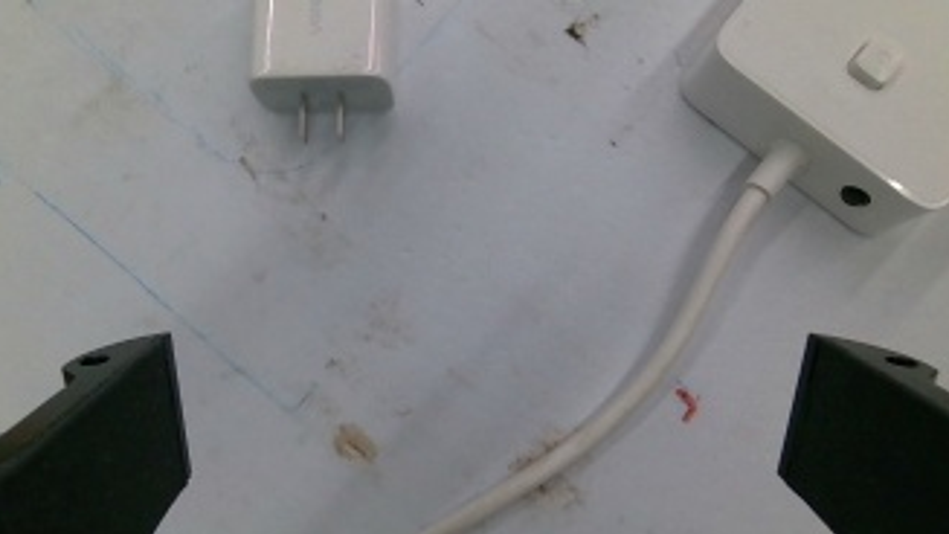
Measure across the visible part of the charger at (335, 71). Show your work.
Real span: about 4.4 cm
Endpoints: (253, 71), (387, 71)
Span in the image = 387 - 253 = 134 px
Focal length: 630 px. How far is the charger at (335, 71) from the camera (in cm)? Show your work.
Depth = focal length * real span / span in the image = 630 * 4.4 / 134 = 20.7 cm
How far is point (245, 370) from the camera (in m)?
0.219
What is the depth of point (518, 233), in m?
0.218
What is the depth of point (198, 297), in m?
0.222
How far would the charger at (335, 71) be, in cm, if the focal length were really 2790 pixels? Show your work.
Depth = focal length * real span / span in the image = 2790 * 4.4 / 134 = 91.6 cm
